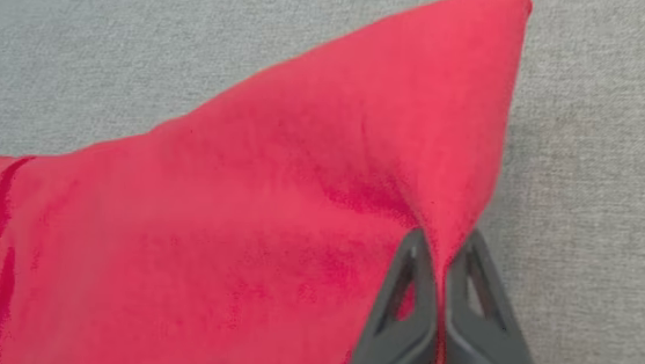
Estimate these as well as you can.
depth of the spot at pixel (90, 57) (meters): 0.31
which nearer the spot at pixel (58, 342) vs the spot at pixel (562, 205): spot at pixel (562, 205)
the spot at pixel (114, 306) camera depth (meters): 0.20
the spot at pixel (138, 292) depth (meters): 0.19
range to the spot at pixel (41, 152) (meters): 0.28
